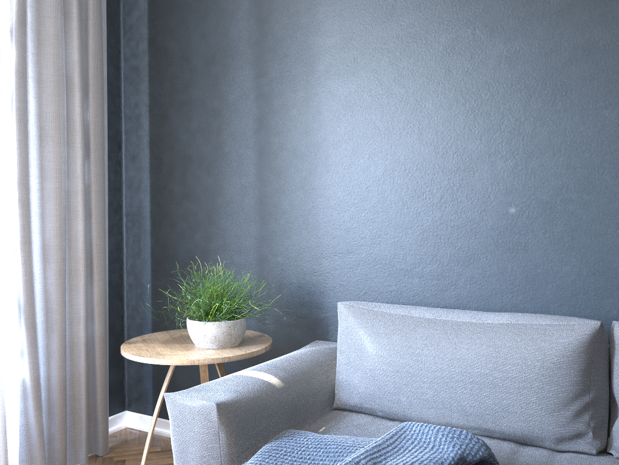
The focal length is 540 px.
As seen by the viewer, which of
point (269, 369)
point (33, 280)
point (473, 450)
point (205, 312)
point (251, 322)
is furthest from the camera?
point (251, 322)

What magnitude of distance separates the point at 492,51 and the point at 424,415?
1.30 metres

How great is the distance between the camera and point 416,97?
209cm

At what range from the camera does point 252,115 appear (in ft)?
8.07

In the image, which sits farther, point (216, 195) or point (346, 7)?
point (216, 195)

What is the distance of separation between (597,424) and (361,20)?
5.53 feet

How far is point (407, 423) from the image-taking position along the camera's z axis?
1.52 m

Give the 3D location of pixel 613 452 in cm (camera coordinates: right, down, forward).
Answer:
(86, 60, 152)

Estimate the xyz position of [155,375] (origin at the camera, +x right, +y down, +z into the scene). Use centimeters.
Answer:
(-81, 70, 279)

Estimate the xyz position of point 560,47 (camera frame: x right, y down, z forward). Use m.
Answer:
(0.86, -0.67, 1.85)

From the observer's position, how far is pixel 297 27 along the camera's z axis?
7.67 ft

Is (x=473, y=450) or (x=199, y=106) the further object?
(x=199, y=106)

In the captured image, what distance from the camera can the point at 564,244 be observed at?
1.86 metres

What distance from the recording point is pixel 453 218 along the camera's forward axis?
2.04 metres

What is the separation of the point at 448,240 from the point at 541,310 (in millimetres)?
412

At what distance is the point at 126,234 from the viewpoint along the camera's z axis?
2.87 m

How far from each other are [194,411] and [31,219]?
1.19 metres

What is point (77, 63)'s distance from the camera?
2346 millimetres

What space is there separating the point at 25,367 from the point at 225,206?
42.6 inches

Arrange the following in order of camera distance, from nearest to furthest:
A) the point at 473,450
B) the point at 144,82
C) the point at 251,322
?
the point at 473,450, the point at 251,322, the point at 144,82

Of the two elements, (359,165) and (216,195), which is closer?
(359,165)

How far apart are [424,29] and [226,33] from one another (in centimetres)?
96

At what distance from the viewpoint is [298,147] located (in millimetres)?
2349
